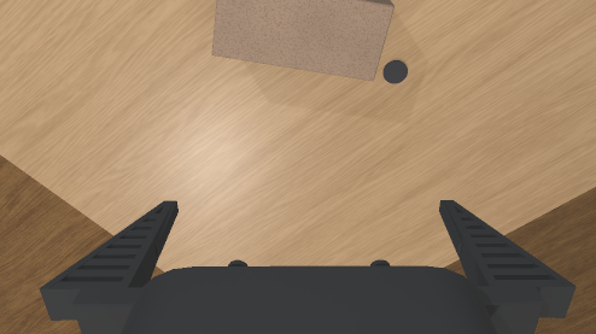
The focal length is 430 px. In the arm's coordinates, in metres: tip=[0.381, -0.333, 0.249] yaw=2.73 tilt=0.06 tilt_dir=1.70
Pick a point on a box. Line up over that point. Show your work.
Box: pixel (299, 21)
Where the gripper would land: (301, 49)
Offset right in the picture ≈ -0.001 m
Offset up in the picture ≈ 0.019 m
Picture right, in the arm's axes = (cos(yaw), sin(yaw)) = (cos(2.73), sin(2.73)) = (-0.916, 0.400)
Picture up, in the arm's axes = (-sin(yaw), cos(yaw)) = (-0.400, -0.916)
Move = offset right * picture right + offset up * picture up = -0.001 * (-0.916, 0.400) + 0.019 * (-0.400, -0.916) = (-0.007, -0.018) m
Goal = tip + move = (0.381, -0.333) + (-0.007, -0.018) = (0.374, -0.351) m
Length of the move = sqrt((-0.007)^2 + (-0.018)^2) = 0.019 m
Lined up before the move (within 0.02 m)? 0.019 < 0.02, so yes
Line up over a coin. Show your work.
Coin: pixel (395, 71)
Where the gripper would land: (301, 49)
Offset right in the picture ≈ 0.079 m
Offset up in the picture ≈ -0.042 m
Picture right, in the arm's axes = (cos(yaw), sin(yaw)) = (cos(2.73), sin(2.73)) = (-0.916, 0.400)
Picture up, in the arm's axes = (-sin(yaw), cos(yaw)) = (-0.400, -0.916)
Move = offset right * picture right + offset up * picture up = 0.079 * (-0.916, 0.400) + (-0.042) * (-0.400, -0.916) = (-0.056, 0.070) m
Goal = tip + move = (0.381, -0.333) + (-0.056, 0.070) = (0.325, -0.263) m
Length of the move = sqrt((-0.056)^2 + 0.070^2) = 0.090 m
Lined up before the move (within 0.02 m)? 0.090 >= 0.02, so no
